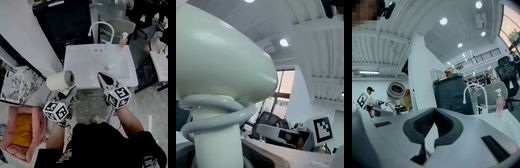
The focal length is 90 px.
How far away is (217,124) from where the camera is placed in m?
0.06

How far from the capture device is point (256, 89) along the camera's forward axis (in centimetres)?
9.7

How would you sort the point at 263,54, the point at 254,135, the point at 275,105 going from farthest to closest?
the point at 275,105 > the point at 254,135 > the point at 263,54

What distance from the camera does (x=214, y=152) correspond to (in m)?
0.05

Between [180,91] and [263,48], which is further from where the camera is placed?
[263,48]

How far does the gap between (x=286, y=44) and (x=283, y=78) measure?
225.4 cm

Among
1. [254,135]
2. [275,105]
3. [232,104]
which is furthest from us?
[275,105]

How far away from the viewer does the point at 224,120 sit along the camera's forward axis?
59mm

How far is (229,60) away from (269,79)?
5.6cm

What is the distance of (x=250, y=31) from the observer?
16.704 ft

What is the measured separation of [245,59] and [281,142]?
20.1 cm

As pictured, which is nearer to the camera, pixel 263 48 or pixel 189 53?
pixel 189 53

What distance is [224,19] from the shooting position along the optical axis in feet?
13.99

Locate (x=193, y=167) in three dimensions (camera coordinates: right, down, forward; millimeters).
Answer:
(-52, 77, 41)

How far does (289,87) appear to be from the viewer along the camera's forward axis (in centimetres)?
606.3

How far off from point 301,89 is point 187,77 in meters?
5.59

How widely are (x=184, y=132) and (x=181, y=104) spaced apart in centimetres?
2.7

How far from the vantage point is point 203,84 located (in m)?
0.06

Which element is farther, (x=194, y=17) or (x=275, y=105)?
(x=275, y=105)

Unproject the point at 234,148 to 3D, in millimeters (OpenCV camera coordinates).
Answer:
(-18, 56, 62)

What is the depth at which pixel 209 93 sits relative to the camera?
0.208 ft

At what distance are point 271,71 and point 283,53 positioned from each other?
21.190 feet

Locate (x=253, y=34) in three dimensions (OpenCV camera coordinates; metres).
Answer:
(-0.238, -3.041, 5.253)
